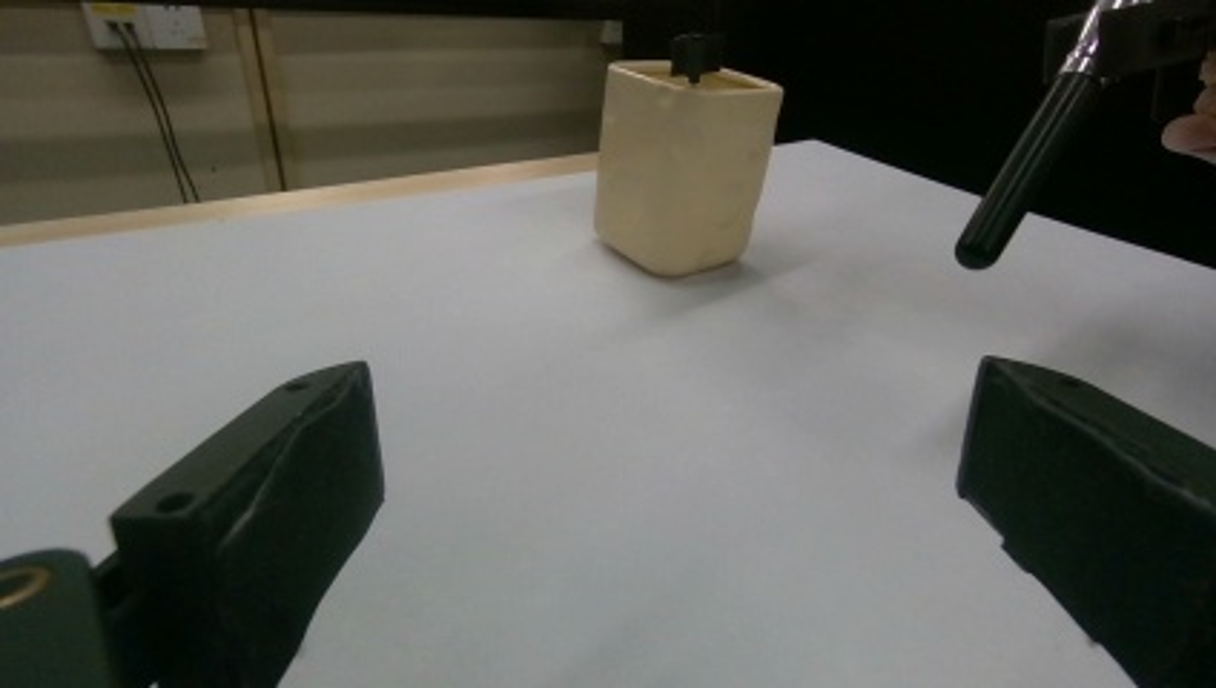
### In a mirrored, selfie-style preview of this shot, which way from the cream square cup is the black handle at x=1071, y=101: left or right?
Left

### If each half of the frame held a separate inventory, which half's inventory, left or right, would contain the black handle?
Right

